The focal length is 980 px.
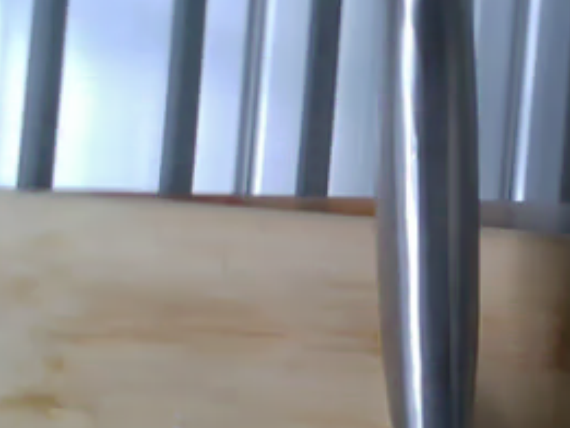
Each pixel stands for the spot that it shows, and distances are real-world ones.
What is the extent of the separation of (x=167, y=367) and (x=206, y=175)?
0.060 metres

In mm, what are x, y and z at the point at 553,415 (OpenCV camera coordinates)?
(76, 58, 271)

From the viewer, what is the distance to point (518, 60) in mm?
299

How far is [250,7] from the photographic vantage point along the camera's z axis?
30.8 centimetres

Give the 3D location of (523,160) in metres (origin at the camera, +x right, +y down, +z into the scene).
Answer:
(0.072, -0.017, 0.296)

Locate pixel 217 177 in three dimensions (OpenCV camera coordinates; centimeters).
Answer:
(-2.0, -1.1, 30.5)

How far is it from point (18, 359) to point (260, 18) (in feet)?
0.395

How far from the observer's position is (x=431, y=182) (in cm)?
15.0

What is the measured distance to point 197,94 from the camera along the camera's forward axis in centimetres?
30.7

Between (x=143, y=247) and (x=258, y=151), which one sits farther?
(x=258, y=151)

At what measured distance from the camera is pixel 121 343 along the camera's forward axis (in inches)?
11.12

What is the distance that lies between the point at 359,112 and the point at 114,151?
7.3 centimetres

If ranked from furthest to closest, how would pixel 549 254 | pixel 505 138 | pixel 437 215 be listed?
pixel 505 138, pixel 549 254, pixel 437 215

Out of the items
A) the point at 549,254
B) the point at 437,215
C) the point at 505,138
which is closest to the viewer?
the point at 437,215

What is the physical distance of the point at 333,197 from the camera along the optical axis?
0.987ft

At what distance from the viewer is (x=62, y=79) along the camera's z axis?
31.1cm

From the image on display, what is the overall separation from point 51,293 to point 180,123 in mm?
63

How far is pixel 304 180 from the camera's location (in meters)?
0.302

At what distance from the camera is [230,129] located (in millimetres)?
305

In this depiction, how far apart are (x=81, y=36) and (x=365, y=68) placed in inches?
3.31

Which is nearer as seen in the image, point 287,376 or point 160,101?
point 287,376

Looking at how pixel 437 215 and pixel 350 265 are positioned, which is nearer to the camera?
pixel 437 215

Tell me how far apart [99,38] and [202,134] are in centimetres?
4.1
